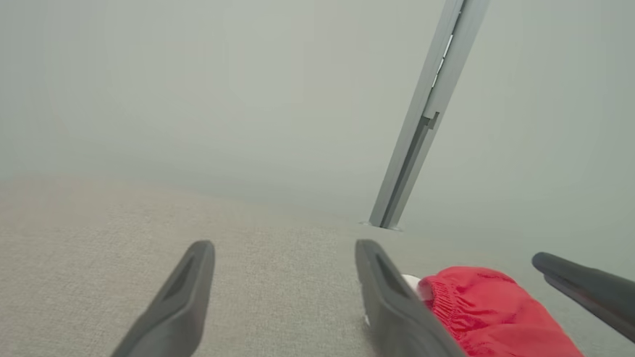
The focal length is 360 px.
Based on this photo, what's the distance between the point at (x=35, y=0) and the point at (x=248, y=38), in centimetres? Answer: 35.8 cm
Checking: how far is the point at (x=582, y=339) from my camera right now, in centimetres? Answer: 33.9 cm
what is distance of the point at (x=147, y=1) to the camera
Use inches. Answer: 24.1 in
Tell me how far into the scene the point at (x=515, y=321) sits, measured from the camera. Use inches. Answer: 10.8 in
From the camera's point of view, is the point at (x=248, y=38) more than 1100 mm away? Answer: No
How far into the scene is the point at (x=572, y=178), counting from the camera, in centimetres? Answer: 79.6 cm
